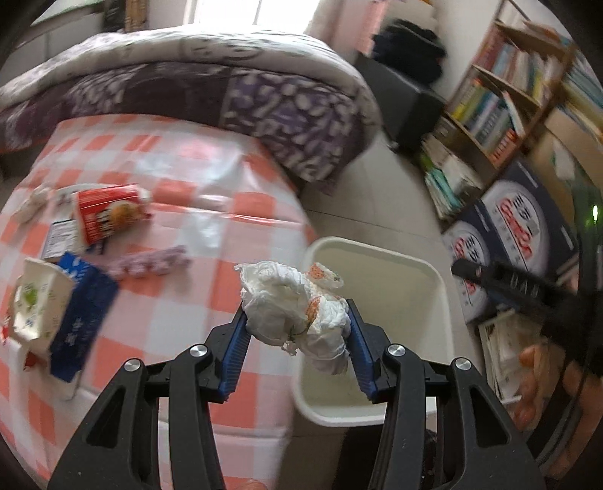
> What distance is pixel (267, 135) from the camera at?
The depth is 433 mm.
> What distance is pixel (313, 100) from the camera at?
The depth is 398 mm.
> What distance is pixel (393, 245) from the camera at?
The depth is 709 mm.
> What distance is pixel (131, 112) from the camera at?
The depth is 355 mm.
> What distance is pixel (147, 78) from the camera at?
The depth is 329 mm.
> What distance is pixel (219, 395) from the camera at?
The depth is 62 mm.
